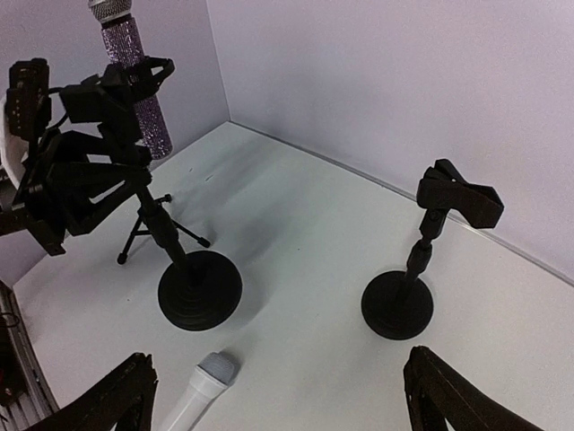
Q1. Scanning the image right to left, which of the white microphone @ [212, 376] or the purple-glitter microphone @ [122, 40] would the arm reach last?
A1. the purple-glitter microphone

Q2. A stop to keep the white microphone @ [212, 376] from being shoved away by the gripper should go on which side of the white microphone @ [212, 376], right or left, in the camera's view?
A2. left

